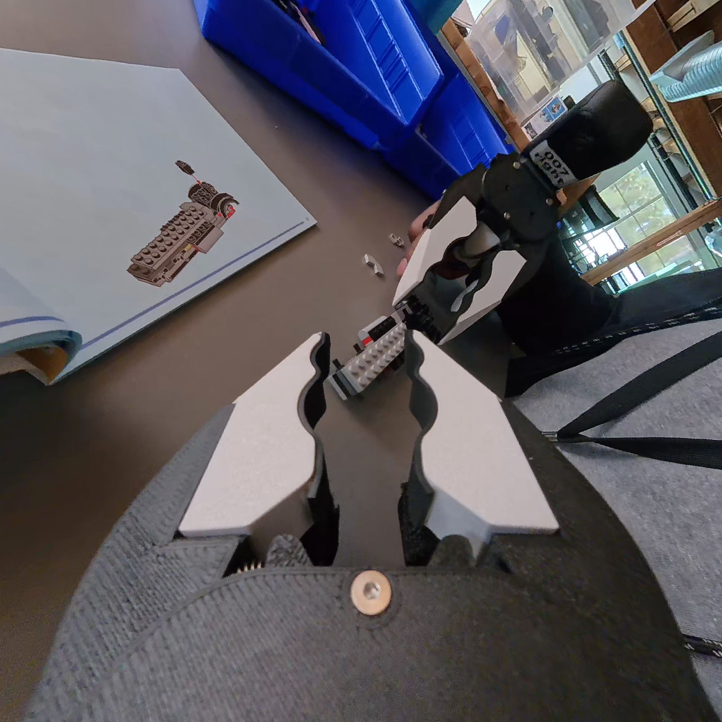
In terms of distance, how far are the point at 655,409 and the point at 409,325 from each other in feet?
0.614

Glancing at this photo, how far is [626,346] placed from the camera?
11.52 inches

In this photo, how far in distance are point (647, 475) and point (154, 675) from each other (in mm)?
271

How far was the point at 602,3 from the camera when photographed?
1222 mm

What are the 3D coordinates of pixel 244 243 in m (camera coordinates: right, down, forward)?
(-0.067, -0.067, 0.194)

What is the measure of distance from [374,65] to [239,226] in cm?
34.5

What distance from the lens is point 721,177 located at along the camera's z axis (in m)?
4.717

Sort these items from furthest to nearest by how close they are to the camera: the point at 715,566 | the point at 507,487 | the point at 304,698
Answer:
the point at 715,566
the point at 507,487
the point at 304,698

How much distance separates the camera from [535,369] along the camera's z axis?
37.8 cm

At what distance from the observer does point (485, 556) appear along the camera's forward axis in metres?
0.063

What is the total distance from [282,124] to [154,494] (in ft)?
1.057

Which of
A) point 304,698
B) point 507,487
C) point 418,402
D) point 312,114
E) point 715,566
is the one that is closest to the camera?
point 304,698

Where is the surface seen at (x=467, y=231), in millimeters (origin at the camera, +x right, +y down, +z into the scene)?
(86, -102, 261)

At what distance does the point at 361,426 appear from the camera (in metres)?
0.192

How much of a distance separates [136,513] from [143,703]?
0.034m

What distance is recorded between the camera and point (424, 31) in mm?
534

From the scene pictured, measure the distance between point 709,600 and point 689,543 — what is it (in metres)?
0.026

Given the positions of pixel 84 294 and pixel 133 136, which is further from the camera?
pixel 133 136

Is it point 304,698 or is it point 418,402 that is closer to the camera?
point 304,698

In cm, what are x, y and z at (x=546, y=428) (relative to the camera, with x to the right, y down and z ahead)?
(16.2, 5.9, 28.0)

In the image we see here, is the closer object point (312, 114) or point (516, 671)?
point (516, 671)

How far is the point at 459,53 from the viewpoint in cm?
132.9

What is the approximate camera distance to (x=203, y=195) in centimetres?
19.0
